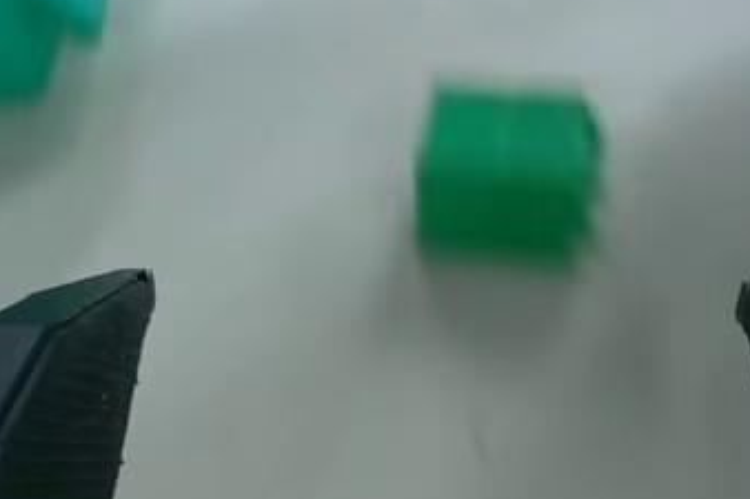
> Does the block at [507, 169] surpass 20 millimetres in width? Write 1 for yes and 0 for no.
1
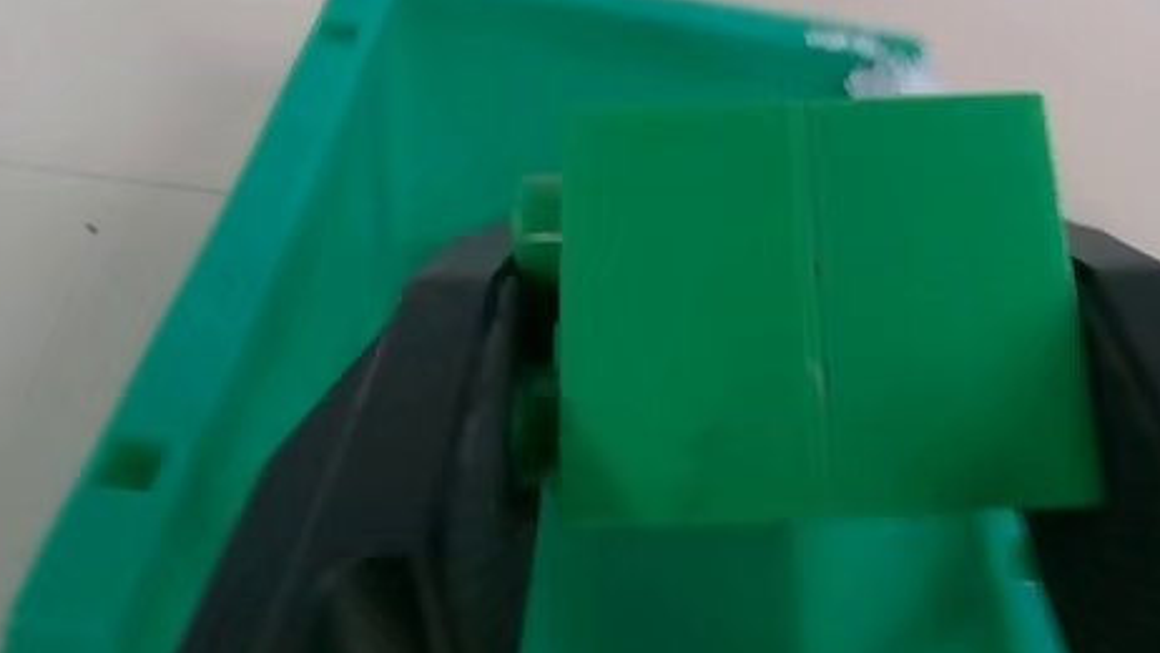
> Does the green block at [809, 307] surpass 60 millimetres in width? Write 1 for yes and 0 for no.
0
